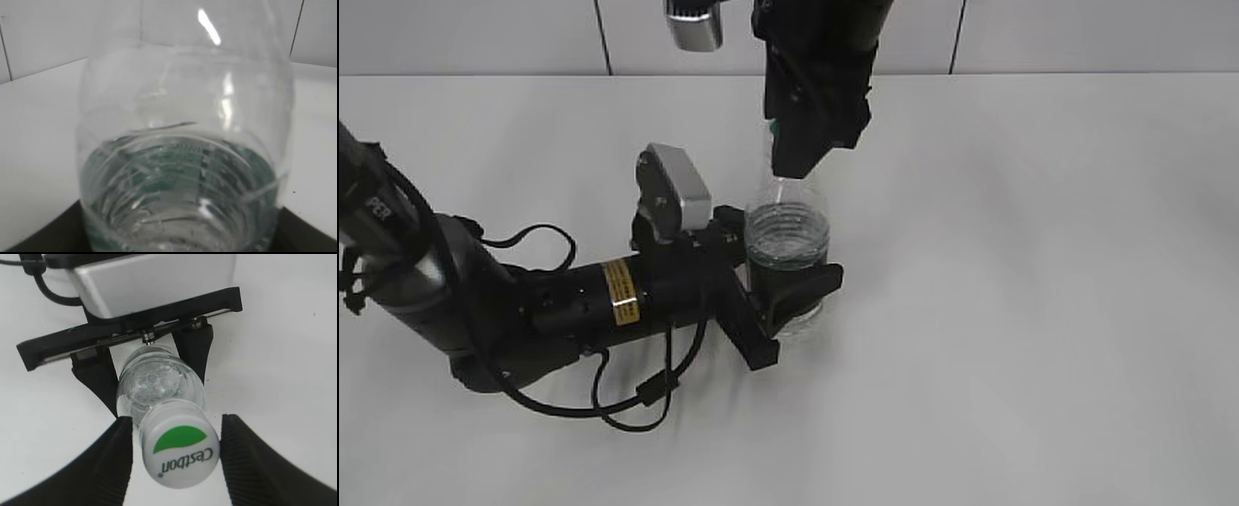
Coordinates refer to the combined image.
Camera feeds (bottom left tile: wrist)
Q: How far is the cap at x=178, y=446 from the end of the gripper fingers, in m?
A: 0.017 meters
